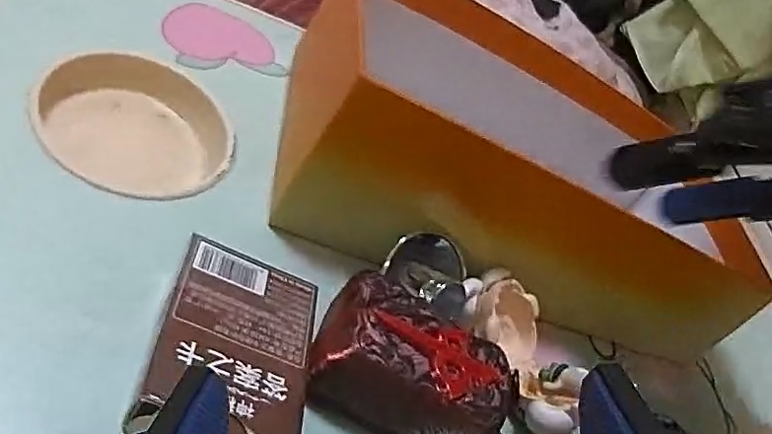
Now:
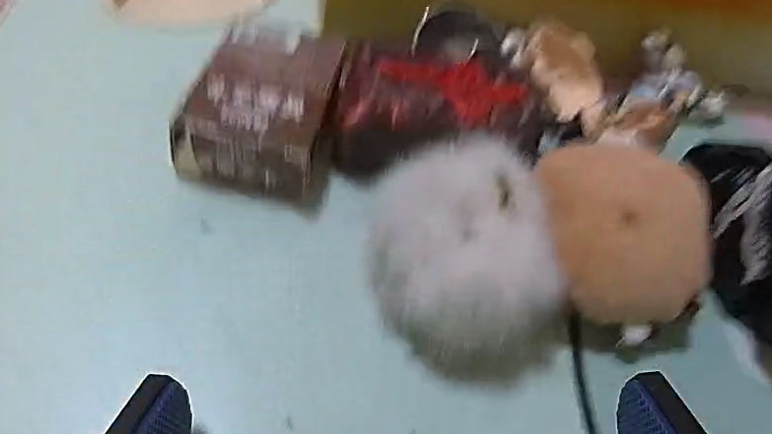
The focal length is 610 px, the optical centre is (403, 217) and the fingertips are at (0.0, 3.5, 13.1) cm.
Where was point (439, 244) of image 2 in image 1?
out of view
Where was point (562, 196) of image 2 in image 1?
out of view
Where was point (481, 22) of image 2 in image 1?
[451, 265]
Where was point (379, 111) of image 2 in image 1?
[360, 365]
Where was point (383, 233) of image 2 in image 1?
out of view
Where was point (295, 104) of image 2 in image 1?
[276, 380]
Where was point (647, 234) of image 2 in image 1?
out of view
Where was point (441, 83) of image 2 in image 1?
[427, 347]
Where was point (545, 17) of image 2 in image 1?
[508, 266]
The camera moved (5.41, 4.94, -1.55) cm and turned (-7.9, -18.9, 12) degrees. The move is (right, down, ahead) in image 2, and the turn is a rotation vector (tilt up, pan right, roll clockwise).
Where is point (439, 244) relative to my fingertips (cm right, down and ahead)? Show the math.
Match in image 1: out of view, so can't triangulate
Depth ≈ 13.7 cm
Right of the camera = (x − centre x) × depth / focal length = (439 − 403) × 13.7 / 610 = 0.8 cm
Down from the camera = (y − centre y) × depth / focal length = (244 − 217) × 13.7 / 610 = 0.6 cm
From the fingertips = (right, down, depth) − fingertips = (0.8, 0.6, 13.7) − (0.0, 3.5, 13.1) = (0.8, -2.9, 0.6) cm
Between the fingers? no
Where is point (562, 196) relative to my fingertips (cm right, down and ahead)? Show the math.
Match in image 1: out of view, so can't triangulate
Depth ≈ 15.2 cm
Right of the camera = (x − centre x) × depth / focal length = (562 − 403) × 15.2 / 610 = 4.0 cm
Down from the camera = (y − centre y) × depth / focal length = (196 − 217) × 15.2 / 610 = -0.5 cm
From the fingertips = (right, down, depth) − fingertips = (4.0, -0.5, 15.2) − (0.0, 3.5, 13.1) = (4.0, -4.0, 2.1) cm
Between the fingers? no
